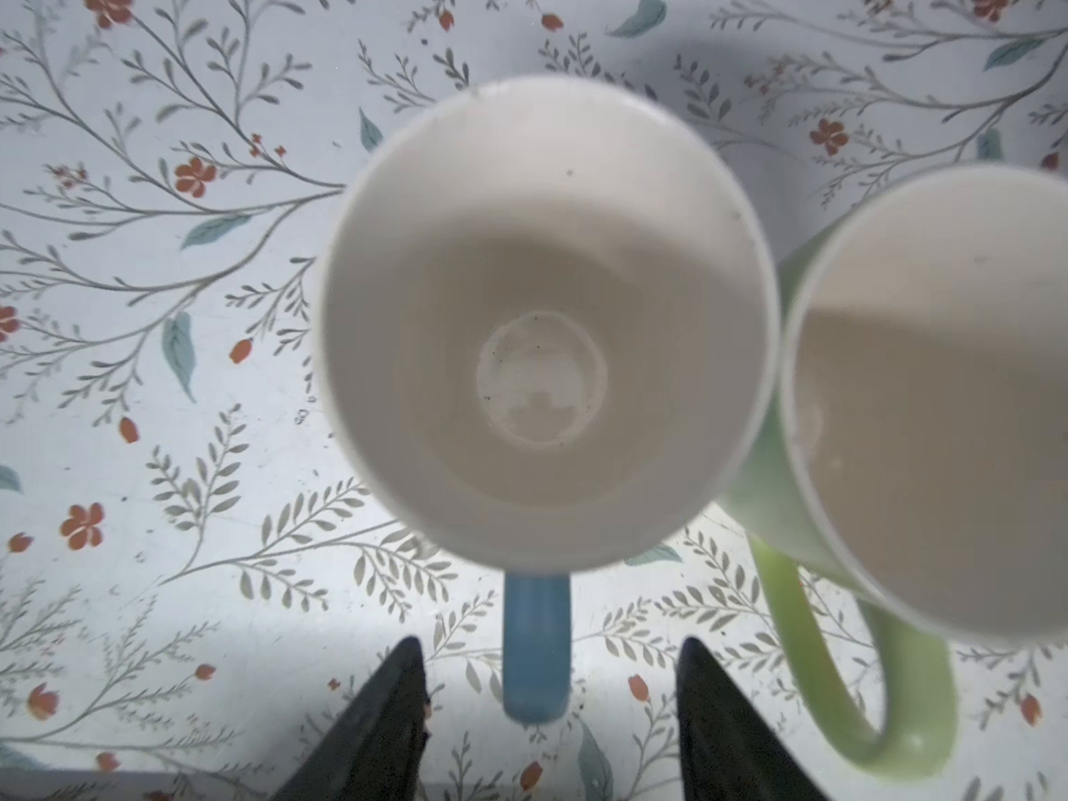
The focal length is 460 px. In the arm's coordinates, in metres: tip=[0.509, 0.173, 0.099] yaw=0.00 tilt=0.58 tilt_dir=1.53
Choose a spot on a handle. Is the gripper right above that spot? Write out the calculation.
Handle: pixel (537, 599)
Going straight down, the gripper lands at: (547, 662)
Offset right in the image ≈ -0.002 m
Offset up in the image ≈ 0.014 m
Image right, in the arm's axes = (cos(yaw), sin(yaw)) = (cos(0.00), sin(0.00)) = (1.000, 0.000)
Image up, in the arm's axes = (-sin(yaw), cos(yaw)) = (0.000, 1.000)
Move = offset right × image right + offset up × image up = -0.002 × (1.000, 0.000) + 0.014 × (0.000, 1.000) = (-0.002, 0.014) m
New position = tip + move = (0.509, 0.173) + (-0.002, 0.014) = (0.507, 0.187) m
Length of the move = √((-0.002)² + 0.014²) = 0.014 m
Lined up (within 0.02 m)? 0.014 < 0.02, so yes
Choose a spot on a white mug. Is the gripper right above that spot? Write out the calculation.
White mug: pixel (546, 332)
Going straight down, the gripper lands at: (547, 662)
Offset right in the image ≈ 0.002 m
Offset up in the image ≈ 0.084 m
Image right, in the arm's axes = (cos(yaw), sin(yaw)) = (cos(0.00), sin(0.00)) = (1.000, 0.000)
Image up, in the arm's axes = (-sin(yaw), cos(yaw)) = (0.000, 1.000)
Move = offset right × image right + offset up × image up = 0.002 × (1.000, 0.000) + 0.084 × (0.000, 1.000) = (0.002, 0.084) m
New position = tip + move = (0.509, 0.173) + (0.002, 0.084) = (0.511, 0.257) m
Length of the move = √(0.002² + 0.084²) = 0.084 m
Lined up (within 0.02 m)? 0.084 ≥ 0.02, so no
